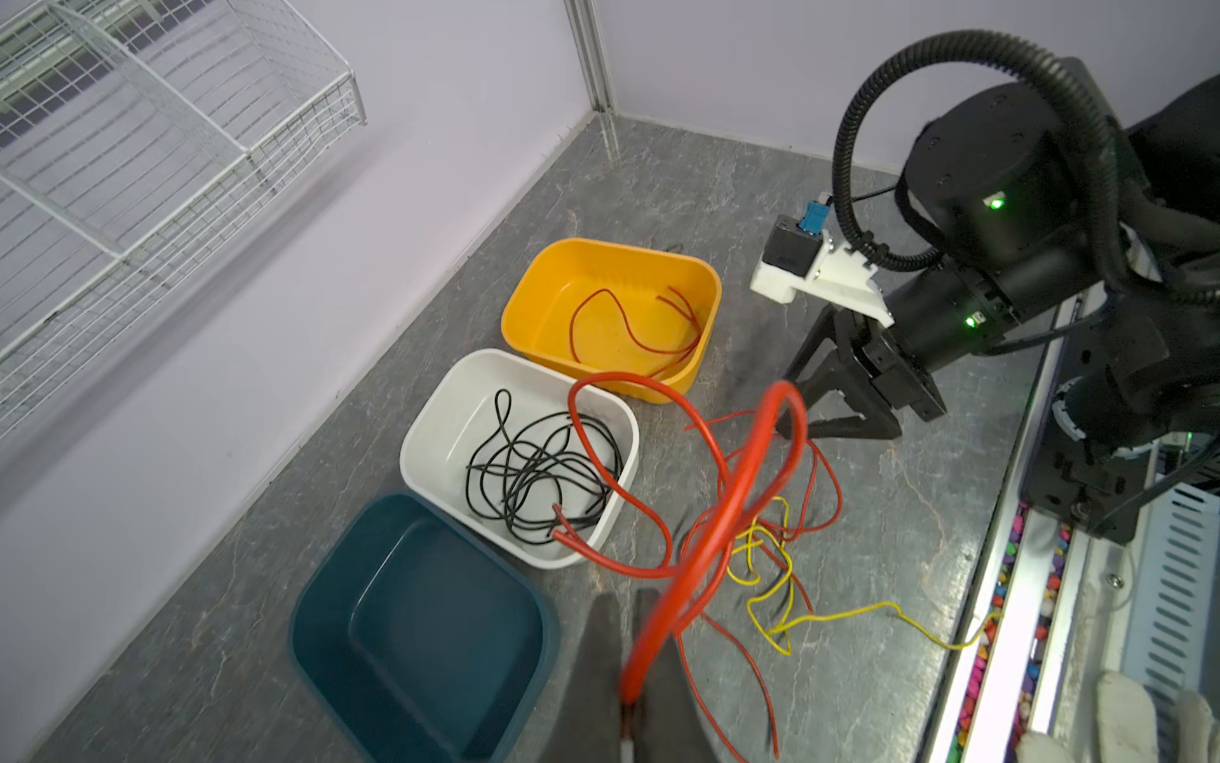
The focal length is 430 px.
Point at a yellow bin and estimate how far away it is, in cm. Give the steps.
Position in the image: (578, 266)
Edge pixels: (511, 297), (712, 329)
Apparent span = √((712 - 511)² + (329 - 297)²) = 204 px
True span ≈ 24.8 cm
Distance = focal length · true span / apparent span = 430 · 24.8 / 204 = 52.3 cm
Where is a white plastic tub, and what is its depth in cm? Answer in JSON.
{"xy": [455, 422], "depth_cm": 51.0}
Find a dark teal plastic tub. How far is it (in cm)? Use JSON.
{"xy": [426, 631], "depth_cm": 42.8}
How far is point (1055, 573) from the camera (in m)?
0.35
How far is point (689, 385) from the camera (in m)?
0.48
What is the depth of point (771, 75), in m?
0.61
